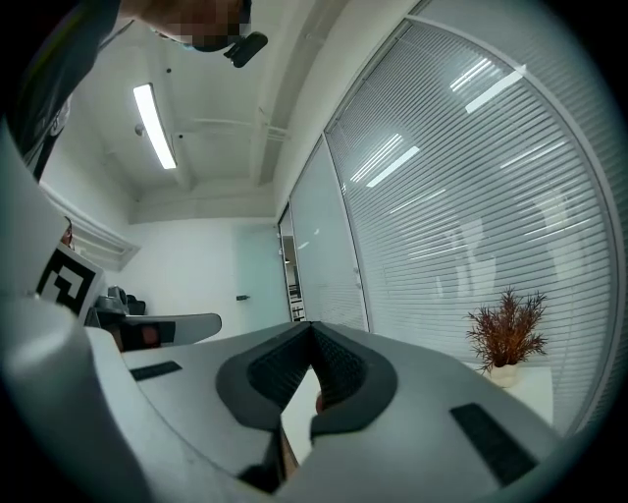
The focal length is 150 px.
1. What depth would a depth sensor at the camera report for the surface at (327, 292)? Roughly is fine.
approximately 1.3m
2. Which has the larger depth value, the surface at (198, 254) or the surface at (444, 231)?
the surface at (198, 254)
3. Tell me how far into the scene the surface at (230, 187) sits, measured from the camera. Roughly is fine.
approximately 2.9m
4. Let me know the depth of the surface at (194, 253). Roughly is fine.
approximately 2.3m
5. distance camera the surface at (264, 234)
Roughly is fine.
approximately 2.8m
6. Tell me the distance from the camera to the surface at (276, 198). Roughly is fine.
approximately 2.9m
